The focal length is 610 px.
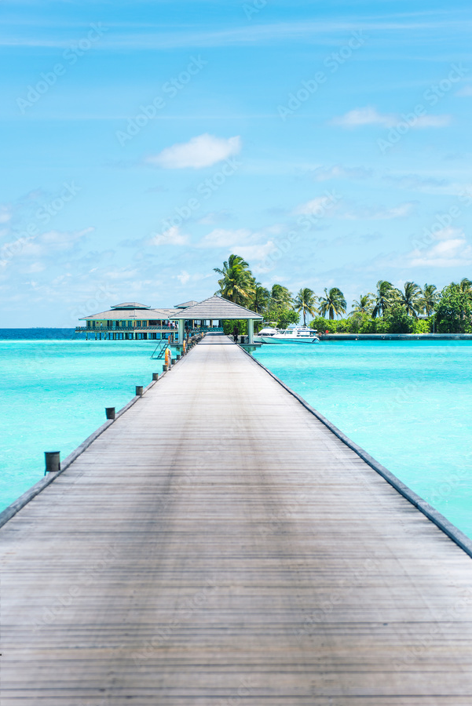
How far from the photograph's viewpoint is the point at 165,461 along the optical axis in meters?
8.70

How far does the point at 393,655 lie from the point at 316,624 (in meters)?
0.56

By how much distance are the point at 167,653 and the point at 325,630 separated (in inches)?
41.2

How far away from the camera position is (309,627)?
404 cm

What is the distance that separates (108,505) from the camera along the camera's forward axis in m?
6.66

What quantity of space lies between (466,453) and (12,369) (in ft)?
129

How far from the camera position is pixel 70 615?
420 cm

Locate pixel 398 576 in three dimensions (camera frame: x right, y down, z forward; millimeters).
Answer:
(1297, 1791, 4842)

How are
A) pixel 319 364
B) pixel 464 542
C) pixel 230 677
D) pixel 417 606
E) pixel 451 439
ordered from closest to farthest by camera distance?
pixel 230 677, pixel 417 606, pixel 464 542, pixel 451 439, pixel 319 364

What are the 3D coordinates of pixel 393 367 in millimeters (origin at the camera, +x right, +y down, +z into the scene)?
(11932, 1121, 46144)

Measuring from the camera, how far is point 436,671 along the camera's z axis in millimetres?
3549

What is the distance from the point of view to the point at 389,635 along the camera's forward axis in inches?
155

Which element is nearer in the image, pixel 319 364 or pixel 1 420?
pixel 1 420

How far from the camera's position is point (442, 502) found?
495 inches

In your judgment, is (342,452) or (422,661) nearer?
(422,661)

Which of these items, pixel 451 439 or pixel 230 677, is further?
pixel 451 439

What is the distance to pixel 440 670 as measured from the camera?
3.56 m

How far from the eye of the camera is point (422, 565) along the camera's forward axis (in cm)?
507

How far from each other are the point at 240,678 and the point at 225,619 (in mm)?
666

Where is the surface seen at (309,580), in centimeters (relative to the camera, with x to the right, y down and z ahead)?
(58, 179, 477)

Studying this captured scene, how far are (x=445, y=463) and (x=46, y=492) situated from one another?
38.1 ft

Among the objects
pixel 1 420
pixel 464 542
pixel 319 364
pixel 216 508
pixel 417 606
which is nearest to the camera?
pixel 417 606

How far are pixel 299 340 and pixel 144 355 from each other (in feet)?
80.0
